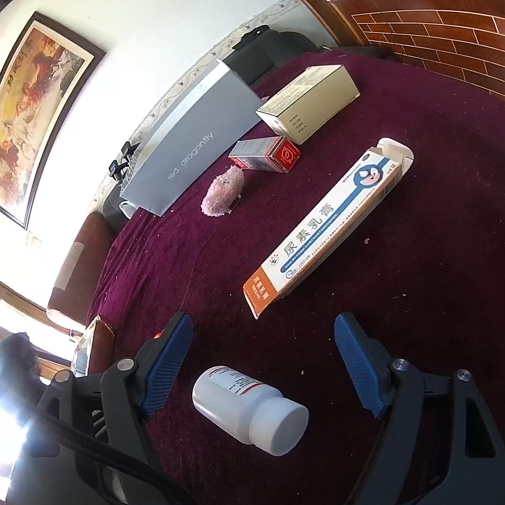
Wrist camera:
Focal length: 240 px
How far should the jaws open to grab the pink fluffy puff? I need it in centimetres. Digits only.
2.9

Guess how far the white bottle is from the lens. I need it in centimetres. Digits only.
9.4

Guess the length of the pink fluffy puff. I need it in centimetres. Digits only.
5.7

